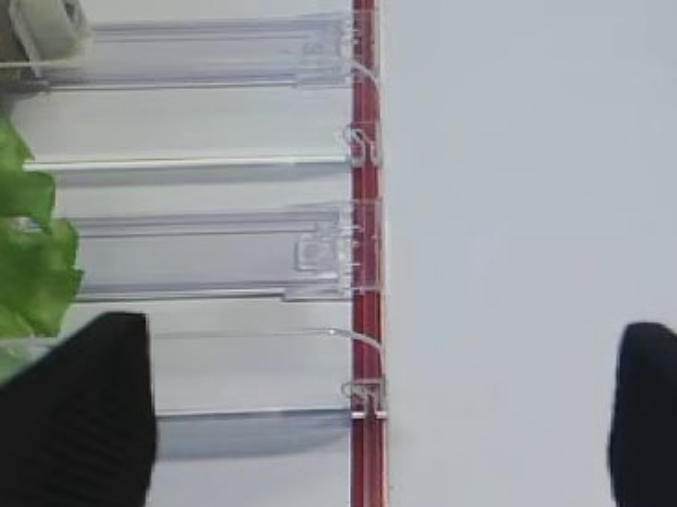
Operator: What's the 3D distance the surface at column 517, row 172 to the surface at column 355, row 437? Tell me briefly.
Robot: Roughly 12.5 cm in a straight line.
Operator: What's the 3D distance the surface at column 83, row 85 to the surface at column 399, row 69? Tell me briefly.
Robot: Roughly 13.6 cm in a straight line.
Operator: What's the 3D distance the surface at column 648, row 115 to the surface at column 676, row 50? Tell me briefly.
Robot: Roughly 4.2 cm in a straight line.
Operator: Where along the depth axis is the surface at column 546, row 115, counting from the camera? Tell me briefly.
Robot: 36.9 cm from the camera.
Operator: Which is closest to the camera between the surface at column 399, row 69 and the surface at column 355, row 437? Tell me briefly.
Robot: Looks like the surface at column 355, row 437.
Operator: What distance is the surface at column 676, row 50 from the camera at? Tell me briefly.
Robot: It's about 38.5 cm away.
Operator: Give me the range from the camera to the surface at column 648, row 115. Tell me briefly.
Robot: Depth: 36.6 cm.
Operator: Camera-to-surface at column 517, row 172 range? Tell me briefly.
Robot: Depth: 35.4 cm.
